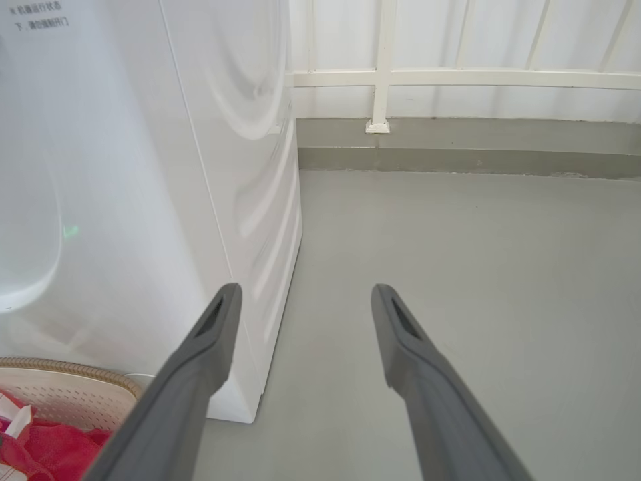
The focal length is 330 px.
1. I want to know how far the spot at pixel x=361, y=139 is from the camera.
1102mm
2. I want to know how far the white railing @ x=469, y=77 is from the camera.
1064mm
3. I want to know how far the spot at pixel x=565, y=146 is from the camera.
1040mm
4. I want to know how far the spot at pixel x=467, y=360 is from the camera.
554mm
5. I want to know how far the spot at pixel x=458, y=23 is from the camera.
1085mm
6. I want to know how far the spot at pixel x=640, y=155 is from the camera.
995mm
